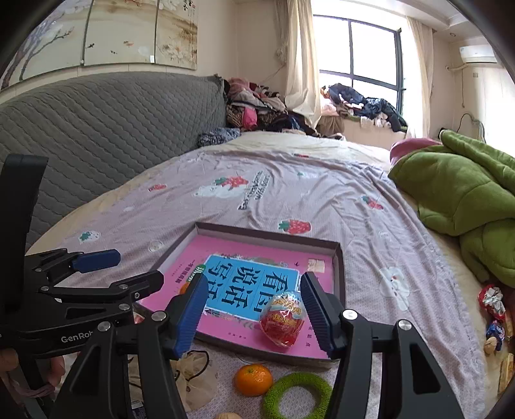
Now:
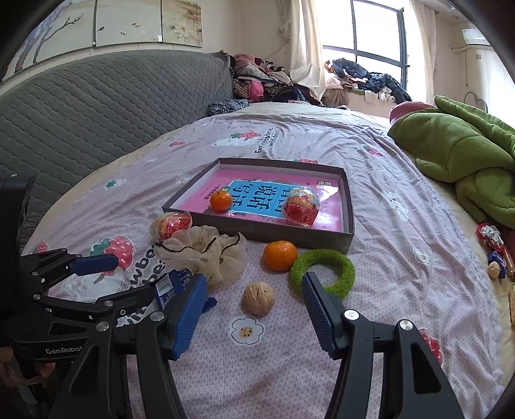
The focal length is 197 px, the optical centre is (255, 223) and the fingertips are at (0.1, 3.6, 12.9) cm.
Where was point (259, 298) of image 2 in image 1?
out of view
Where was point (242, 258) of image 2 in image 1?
[210, 388]
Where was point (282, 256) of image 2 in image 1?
[255, 385]
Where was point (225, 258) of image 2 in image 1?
[192, 388]
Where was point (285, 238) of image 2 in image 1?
[261, 359]
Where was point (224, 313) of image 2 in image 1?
out of view
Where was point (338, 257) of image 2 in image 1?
[318, 384]
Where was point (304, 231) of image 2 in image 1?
[283, 356]
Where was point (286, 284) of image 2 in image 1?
[258, 409]
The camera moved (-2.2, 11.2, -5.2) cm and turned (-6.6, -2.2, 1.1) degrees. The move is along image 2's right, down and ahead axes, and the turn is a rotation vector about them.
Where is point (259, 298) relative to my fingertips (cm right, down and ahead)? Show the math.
In image 1: out of view, so can't triangulate
Estimated depth ≈ 18.2 cm
Right of the camera ≈ 0.4 cm
Down from the camera ≈ 7.2 cm
From the fingertips = (right, down, depth) - fingertips = (0.4, 7.2, 18.2) - (0.1, 3.6, 12.9) = (0.3, 3.6, 5.3) cm
Would closing now pinch that exact spot? no
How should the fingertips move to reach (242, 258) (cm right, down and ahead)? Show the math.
In image 1: (210, 388)
Lens distortion: too large to triangulate
Estimated depth ≈ 22.6 cm
Right of the camera = (x - centre x) × depth / focal length = (242 - 255) × 22.6 / 197 = -1.5 cm
Down from the camera = (y - centre y) × depth / focal length = (258 - 223) × 22.6 / 197 = 4.0 cm
From the fingertips = (right, down, depth) - fingertips = (-1.5, 4.0, 22.6) - (0.1, 3.6, 12.9) = (-1.6, 0.4, 9.7) cm
Would closing now pinch that exact spot? no
